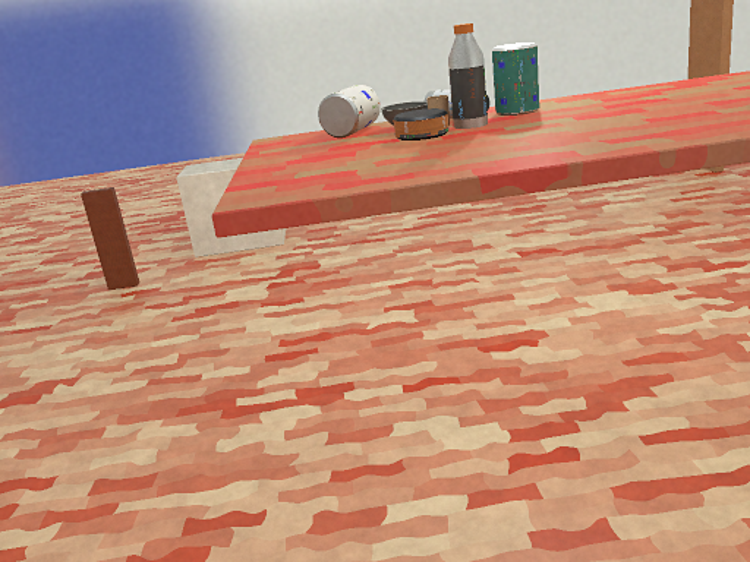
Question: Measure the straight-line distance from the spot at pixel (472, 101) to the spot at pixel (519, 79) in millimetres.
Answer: 109 mm

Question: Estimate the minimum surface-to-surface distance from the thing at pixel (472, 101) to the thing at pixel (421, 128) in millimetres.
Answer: 18 mm

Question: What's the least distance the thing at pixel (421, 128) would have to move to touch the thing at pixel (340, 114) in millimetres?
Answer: 72 mm

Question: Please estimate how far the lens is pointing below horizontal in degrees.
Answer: 21 deg

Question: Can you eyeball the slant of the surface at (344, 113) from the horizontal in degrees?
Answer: 90 deg

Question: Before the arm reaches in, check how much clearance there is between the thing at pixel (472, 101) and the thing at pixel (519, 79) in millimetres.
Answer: 52 mm

